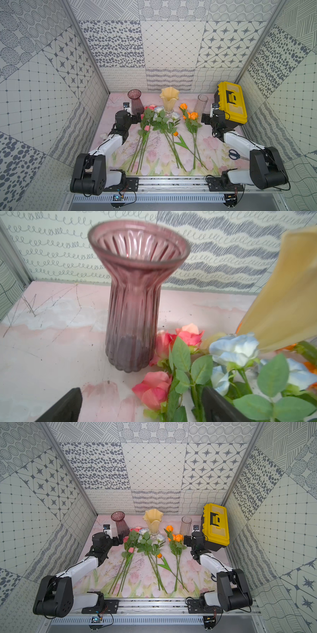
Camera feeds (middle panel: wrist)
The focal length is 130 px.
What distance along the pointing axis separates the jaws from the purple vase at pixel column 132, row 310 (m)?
0.077 meters
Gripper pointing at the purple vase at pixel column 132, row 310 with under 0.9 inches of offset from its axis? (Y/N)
N
